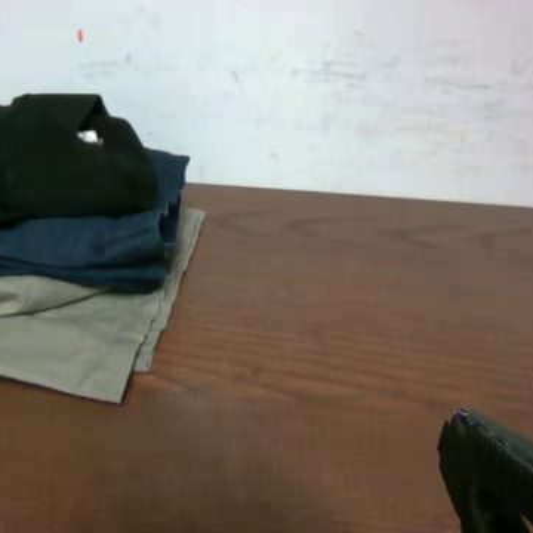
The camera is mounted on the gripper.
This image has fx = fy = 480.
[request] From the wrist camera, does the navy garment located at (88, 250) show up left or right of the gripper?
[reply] left
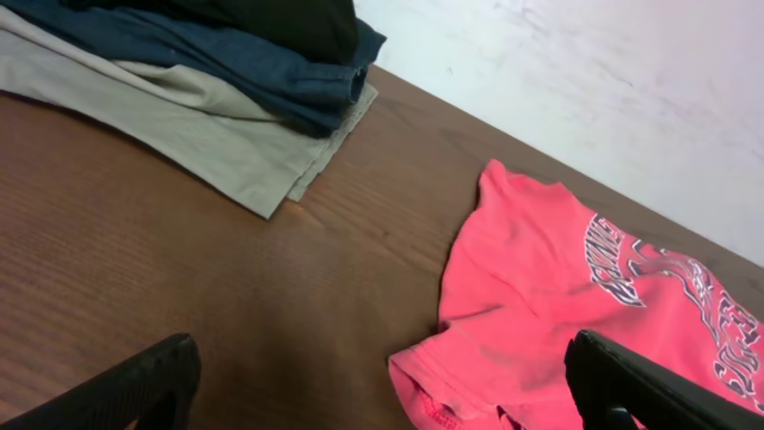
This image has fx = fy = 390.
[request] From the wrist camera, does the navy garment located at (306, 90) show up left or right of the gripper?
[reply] left
